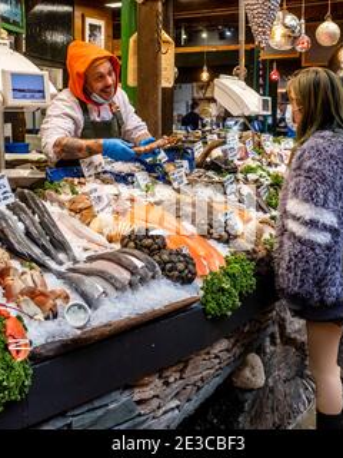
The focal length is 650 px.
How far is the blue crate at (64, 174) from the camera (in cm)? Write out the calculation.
Endpoints: (45, 175), (82, 171)
Physical size ≈ 22.0 cm
Size in the image = √((82 − 45)² + (175 − 171)²) = 37 px
Distance = focal length × physical size ÷ size in the image = 650 × 22.0 ÷ 37 = 386.5 cm
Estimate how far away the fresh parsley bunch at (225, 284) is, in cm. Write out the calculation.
Endpoints: (203, 310), (254, 261)
Physical size ≈ 30.9 cm
Size in the image = √((254 − 203)² + (310 − 261)²) = 71 px
Distance = focal length × physical size ÷ size in the image = 650 × 30.9 ÷ 71 = 282.9 cm
